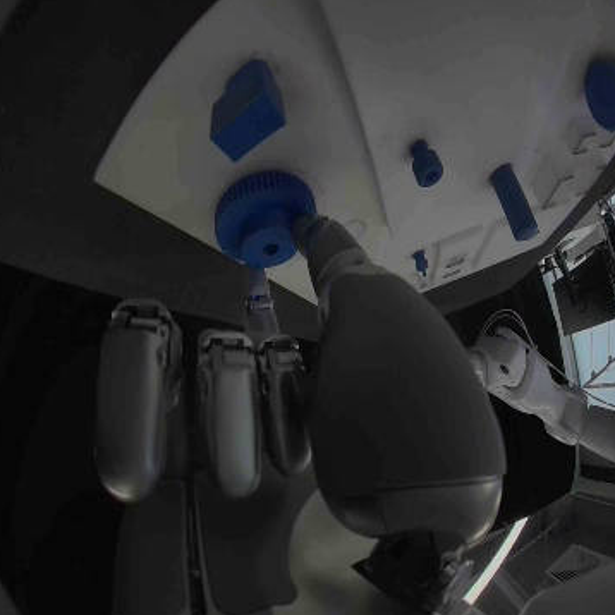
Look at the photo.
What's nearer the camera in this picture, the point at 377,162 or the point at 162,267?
The point at 377,162

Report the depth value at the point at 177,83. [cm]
6.1 cm

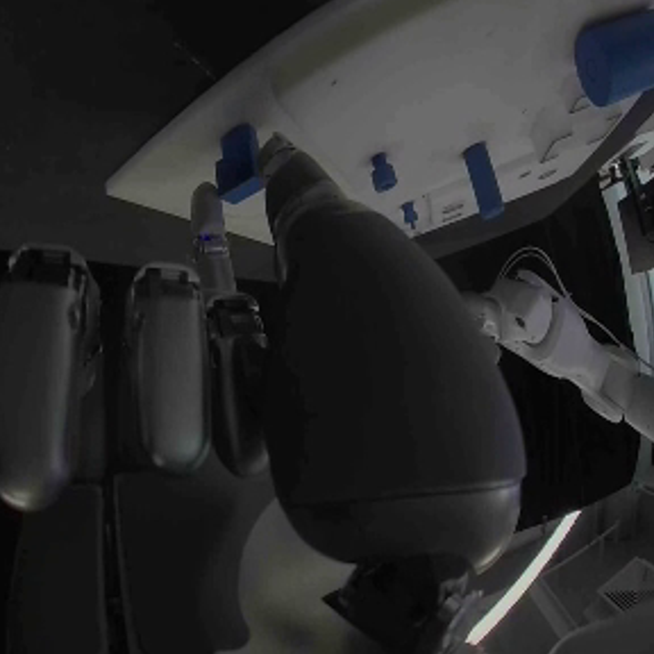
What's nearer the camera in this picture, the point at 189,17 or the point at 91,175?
The point at 189,17

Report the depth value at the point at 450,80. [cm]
10.8 cm

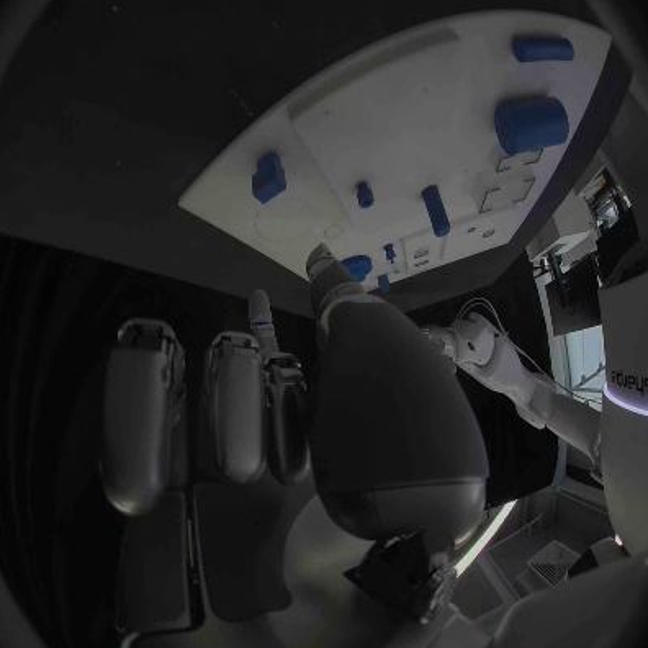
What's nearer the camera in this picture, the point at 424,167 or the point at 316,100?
The point at 316,100

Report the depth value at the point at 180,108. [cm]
9.4 cm

